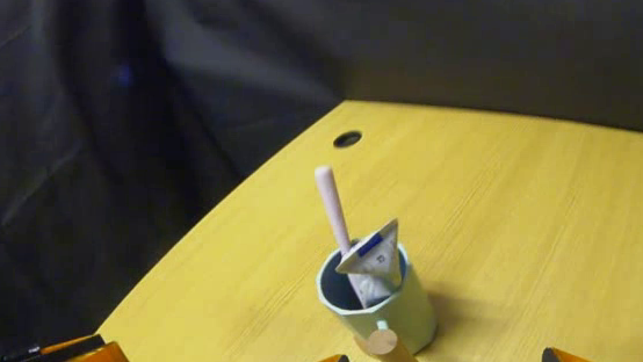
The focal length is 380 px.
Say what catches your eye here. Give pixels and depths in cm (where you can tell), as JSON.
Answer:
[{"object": "toothpaste tube", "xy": [373, 255]}, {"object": "pink toothbrush", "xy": [333, 209]}, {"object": "pale green cup", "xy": [387, 308], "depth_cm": 26.9}]

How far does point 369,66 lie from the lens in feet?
1.961

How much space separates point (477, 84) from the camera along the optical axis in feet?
1.639

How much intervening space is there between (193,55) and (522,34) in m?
0.692

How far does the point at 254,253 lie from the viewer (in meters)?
0.565

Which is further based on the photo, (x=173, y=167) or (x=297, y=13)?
(x=173, y=167)

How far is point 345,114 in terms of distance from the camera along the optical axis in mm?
856

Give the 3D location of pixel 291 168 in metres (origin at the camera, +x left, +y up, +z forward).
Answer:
(0.060, 0.027, 0.740)

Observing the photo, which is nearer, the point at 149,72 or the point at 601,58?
the point at 601,58

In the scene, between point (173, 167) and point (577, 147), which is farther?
point (173, 167)

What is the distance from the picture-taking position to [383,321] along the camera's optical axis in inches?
10.80

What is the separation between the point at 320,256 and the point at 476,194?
237mm

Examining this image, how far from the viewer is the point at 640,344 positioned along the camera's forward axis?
0.213 m

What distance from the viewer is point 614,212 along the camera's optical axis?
34.5cm

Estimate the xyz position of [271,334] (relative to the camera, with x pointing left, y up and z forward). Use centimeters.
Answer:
(7.3, -20.7, 42.2)

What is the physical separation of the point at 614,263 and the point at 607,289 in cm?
3.9

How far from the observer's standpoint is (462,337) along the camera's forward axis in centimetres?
31.9

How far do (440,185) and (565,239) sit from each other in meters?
0.212
